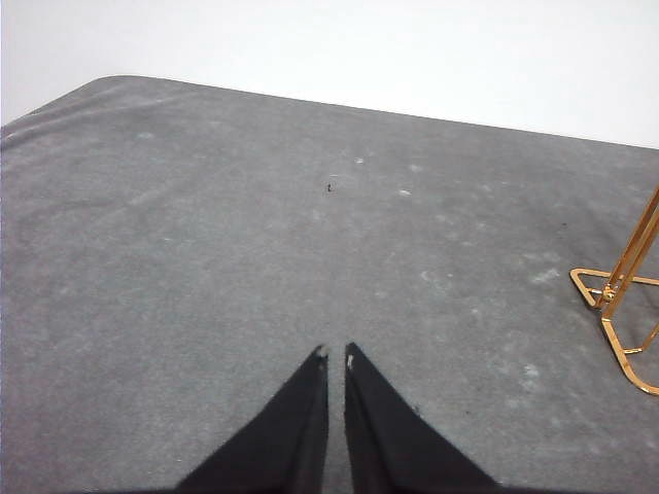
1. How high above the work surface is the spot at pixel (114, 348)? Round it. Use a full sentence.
The spot at pixel (114, 348) is 0cm above the work surface.
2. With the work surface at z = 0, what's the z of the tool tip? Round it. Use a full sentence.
The fingertips are 12cm off the work surface.
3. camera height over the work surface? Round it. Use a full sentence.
The lens's height over the work surface is 21cm.
